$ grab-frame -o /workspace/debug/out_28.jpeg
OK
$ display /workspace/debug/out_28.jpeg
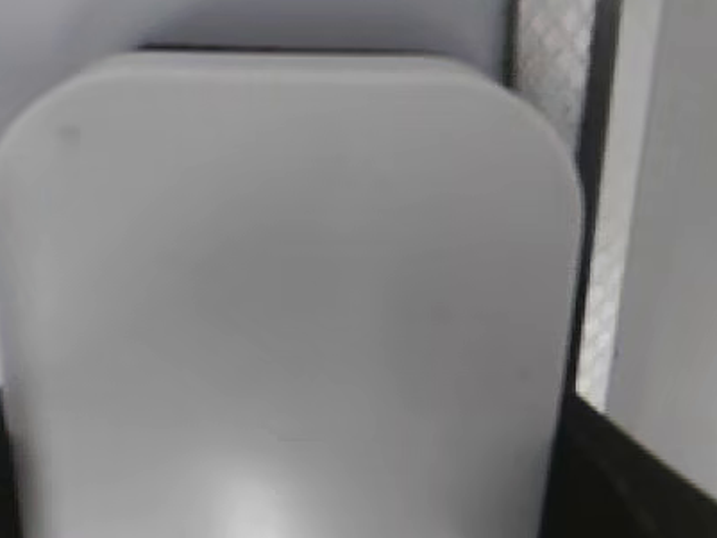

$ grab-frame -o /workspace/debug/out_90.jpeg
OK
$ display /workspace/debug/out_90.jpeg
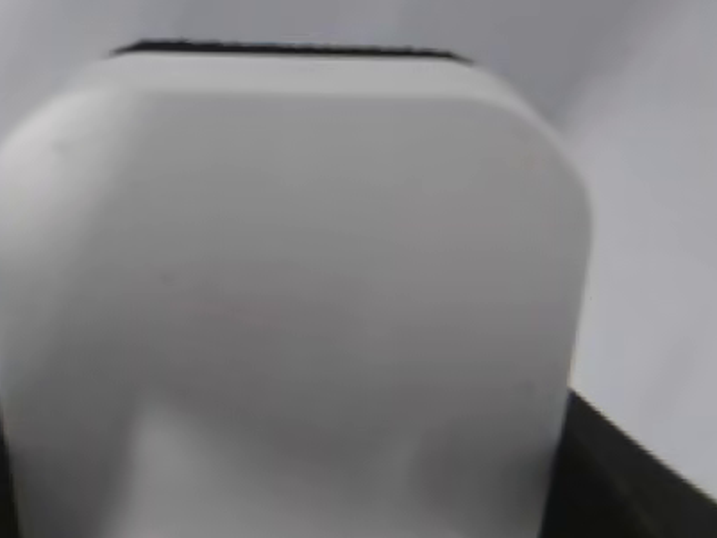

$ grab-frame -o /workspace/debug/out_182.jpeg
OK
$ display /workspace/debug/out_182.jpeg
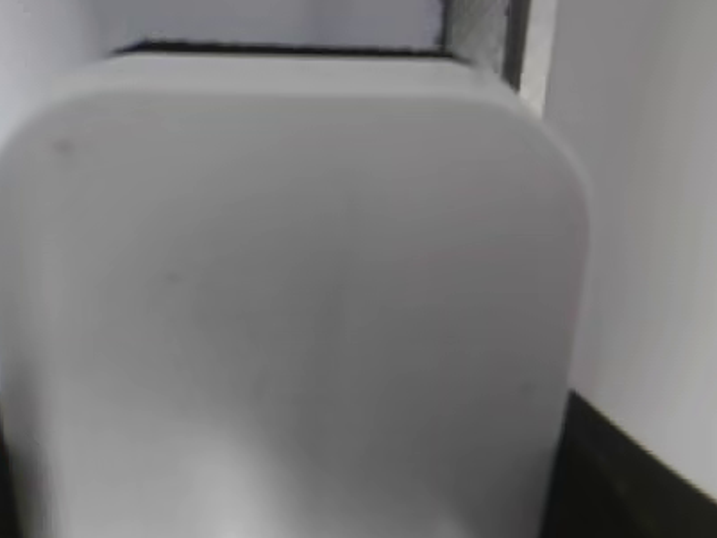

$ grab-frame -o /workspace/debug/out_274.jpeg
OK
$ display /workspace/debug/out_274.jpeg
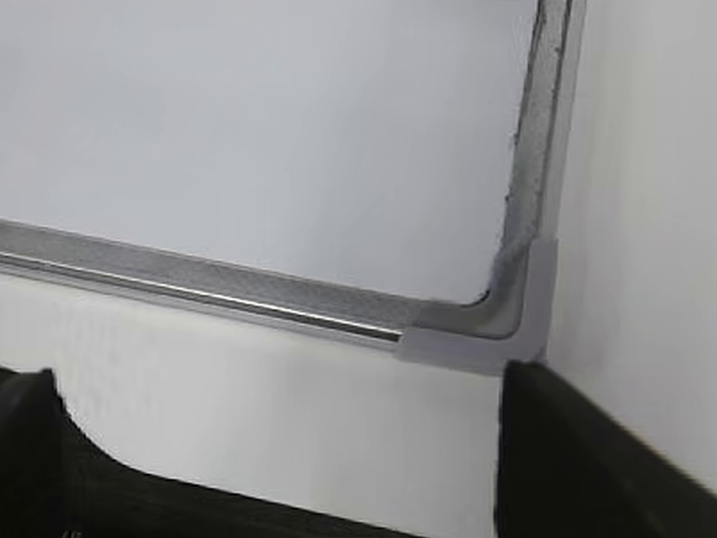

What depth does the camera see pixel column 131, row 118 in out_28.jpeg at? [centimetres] 8.3
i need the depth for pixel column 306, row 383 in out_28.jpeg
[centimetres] 9.4
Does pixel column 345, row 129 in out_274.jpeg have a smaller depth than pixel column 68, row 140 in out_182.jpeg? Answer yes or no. No
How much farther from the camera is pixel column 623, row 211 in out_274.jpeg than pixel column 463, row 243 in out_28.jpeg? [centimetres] 23.6
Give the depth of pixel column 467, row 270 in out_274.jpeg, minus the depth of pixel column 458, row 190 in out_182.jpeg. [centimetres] 22.8
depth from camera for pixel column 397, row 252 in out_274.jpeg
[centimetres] 31.7
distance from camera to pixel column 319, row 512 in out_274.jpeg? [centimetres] 29.7
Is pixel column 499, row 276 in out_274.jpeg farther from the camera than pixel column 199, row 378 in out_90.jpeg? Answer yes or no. Yes
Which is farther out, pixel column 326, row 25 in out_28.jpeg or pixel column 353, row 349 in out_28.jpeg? pixel column 326, row 25 in out_28.jpeg
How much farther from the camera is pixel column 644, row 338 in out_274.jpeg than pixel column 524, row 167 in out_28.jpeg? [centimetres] 22.5
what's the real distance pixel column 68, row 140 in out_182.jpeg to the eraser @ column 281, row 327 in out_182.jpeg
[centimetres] 2.8
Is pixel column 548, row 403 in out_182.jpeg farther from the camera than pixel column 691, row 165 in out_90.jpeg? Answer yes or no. No
